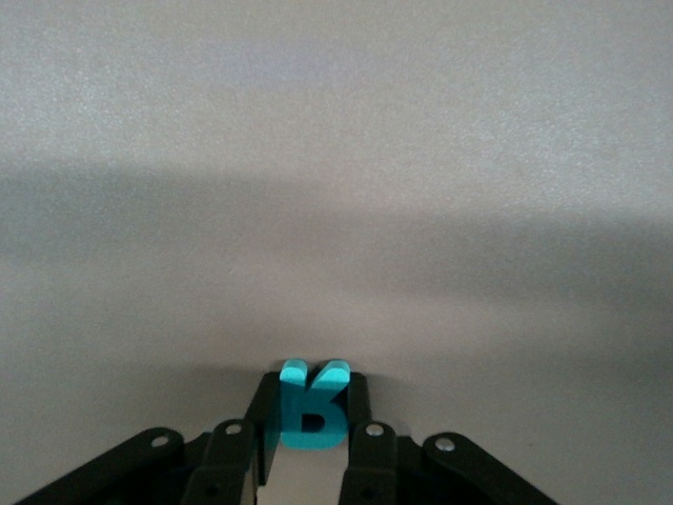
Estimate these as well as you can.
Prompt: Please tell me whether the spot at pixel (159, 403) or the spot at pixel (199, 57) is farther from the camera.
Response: spot at pixel (159, 403)

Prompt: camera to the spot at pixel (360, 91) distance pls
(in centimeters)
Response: 13.7

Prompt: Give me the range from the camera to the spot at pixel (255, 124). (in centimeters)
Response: 13.8

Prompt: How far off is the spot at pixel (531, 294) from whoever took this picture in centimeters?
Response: 15.3

